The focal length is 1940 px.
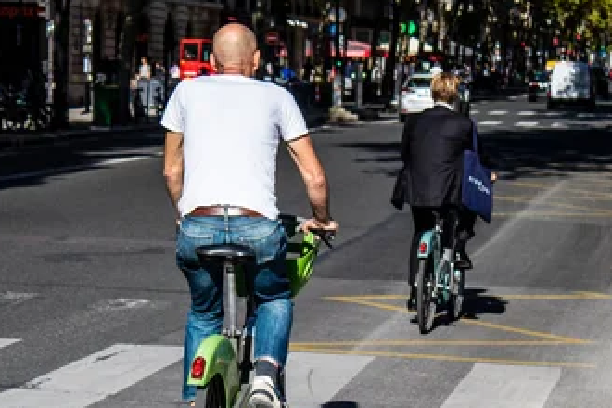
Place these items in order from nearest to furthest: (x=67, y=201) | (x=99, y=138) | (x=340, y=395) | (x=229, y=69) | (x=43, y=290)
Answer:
(x=229, y=69) < (x=340, y=395) < (x=43, y=290) < (x=67, y=201) < (x=99, y=138)

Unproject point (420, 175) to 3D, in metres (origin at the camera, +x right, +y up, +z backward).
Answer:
(0.77, 0.19, -13.11)

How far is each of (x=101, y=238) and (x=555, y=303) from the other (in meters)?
5.22

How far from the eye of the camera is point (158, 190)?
24.7m

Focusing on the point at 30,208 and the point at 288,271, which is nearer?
the point at 288,271

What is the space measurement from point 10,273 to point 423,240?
3.71 metres

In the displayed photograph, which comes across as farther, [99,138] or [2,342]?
[99,138]

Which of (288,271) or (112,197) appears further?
(112,197)

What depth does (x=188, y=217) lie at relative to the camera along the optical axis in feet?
23.1

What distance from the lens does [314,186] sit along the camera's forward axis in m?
7.19

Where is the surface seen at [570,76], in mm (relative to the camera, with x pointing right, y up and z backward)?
(10260, 4936, -75909)

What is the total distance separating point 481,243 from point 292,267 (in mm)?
11889

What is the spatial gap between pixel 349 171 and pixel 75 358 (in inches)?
773

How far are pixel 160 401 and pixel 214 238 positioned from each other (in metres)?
2.63

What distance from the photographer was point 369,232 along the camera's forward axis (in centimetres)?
1978

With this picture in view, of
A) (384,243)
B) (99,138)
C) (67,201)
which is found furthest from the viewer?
(99,138)

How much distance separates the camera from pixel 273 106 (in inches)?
278

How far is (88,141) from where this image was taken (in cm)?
4066

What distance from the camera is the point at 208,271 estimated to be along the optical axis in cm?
704

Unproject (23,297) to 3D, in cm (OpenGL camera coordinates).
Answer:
(-197, -65, -1344)

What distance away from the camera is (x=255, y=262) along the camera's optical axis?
276 inches

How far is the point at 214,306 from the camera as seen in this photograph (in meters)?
7.12

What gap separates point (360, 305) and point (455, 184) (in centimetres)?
129
